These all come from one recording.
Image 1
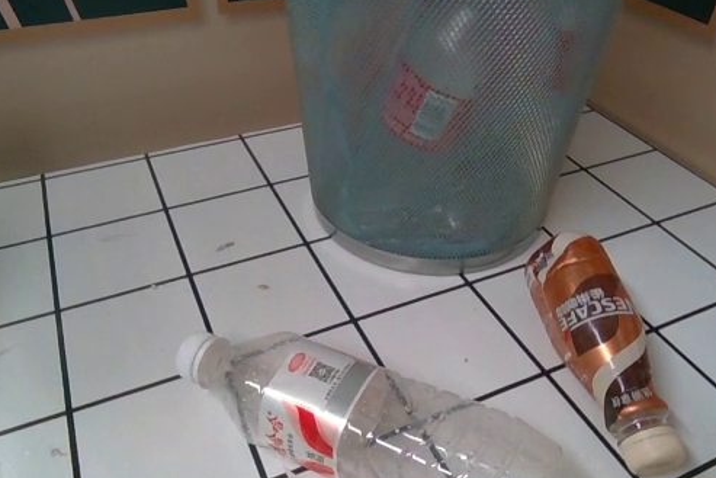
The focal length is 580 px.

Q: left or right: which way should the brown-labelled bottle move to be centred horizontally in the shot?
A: left
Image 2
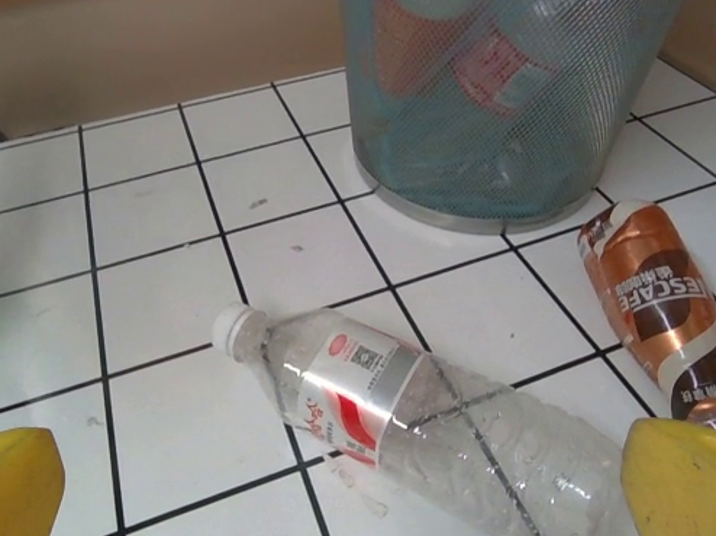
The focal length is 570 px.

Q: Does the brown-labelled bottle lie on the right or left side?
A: right
